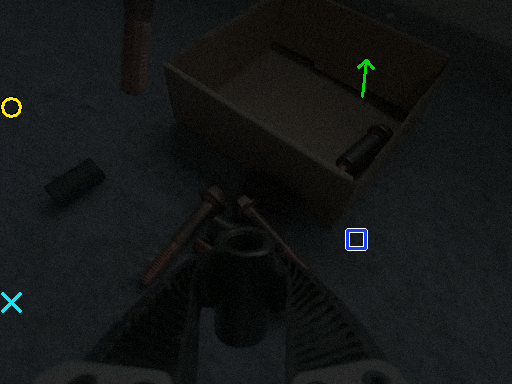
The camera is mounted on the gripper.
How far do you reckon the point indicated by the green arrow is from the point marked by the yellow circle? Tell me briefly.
About 29.2 cm apart.
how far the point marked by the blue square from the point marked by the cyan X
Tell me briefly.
About 20.9 cm apart.
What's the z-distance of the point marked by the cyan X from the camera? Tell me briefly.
Roughly 20.3 cm from the viewpoint.
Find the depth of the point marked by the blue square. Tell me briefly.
23.9 cm.
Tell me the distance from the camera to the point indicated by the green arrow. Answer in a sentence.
It's about 30.5 cm away.
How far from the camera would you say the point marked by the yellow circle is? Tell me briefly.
About 28.8 cm from the camera.
